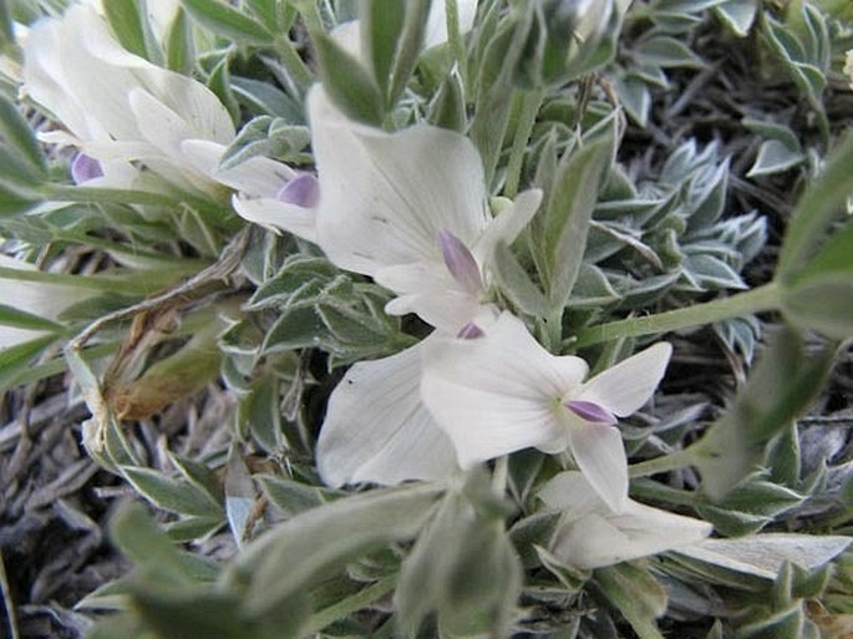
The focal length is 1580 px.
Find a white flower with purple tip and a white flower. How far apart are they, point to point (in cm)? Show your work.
White flower with purple tip: pixel (536, 401), depth: about 10.3 cm
White flower: pixel (401, 213), depth: about 10.4 cm
Gap in the image plane: about 1.5 cm
Depth gap = 10.4 - 10.3 = 0.1 cm
Distance = sqrt(gap in the image plane^2 + depth gap^2) = sqrt(1.5^2 + 0.1^2) = 1.5 cm
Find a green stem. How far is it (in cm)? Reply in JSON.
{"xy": [685, 317], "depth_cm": 10.1}
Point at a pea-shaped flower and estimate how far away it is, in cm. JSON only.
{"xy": [612, 527], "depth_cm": 10.7}
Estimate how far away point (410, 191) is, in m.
0.10
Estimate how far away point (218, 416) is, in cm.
14.1
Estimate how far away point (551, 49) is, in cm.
9.6
